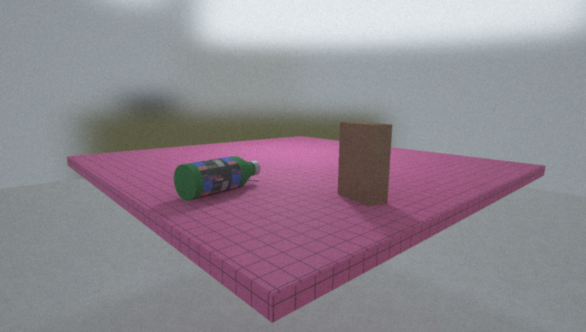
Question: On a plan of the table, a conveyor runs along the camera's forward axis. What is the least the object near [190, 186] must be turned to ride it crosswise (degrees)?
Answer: 52

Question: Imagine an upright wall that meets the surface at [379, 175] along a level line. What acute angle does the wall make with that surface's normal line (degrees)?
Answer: 90

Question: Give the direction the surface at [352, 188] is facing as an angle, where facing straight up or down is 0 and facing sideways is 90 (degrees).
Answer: 90

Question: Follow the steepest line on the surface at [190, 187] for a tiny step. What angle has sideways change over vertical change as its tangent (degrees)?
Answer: 0

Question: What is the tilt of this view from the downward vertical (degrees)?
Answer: 79

